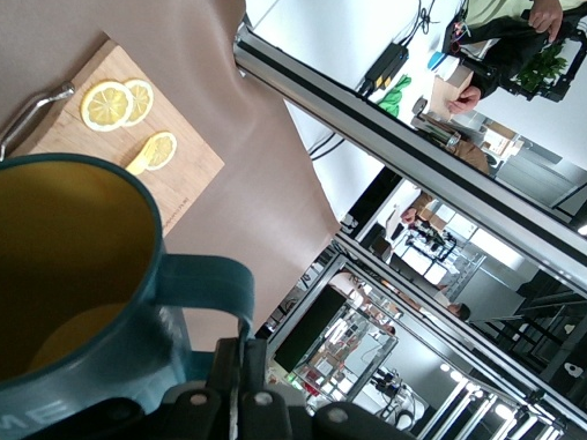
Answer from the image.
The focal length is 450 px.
Give the depth of the point at column 385, row 270 relative to the camera. Reply in plain English. Answer: Around 174.0 centimeters.
How much distance separates the camera from the point at column 84, row 312? Reply in plain English. Answer: Depth: 18.6 centimeters.
Is the point at column 380, row 69 at a shallower depth than the point at column 552, row 262? Write 1 for yes and 0 for no. Answer: 0
Find the depth of the point at column 294, row 142. Reply in plain English. Answer: Around 94.0 centimeters.
Which one is farther, camera-wise: the point at column 291, row 210 or the point at column 478, row 36? Reply in plain English. Answer: My answer is the point at column 478, row 36.
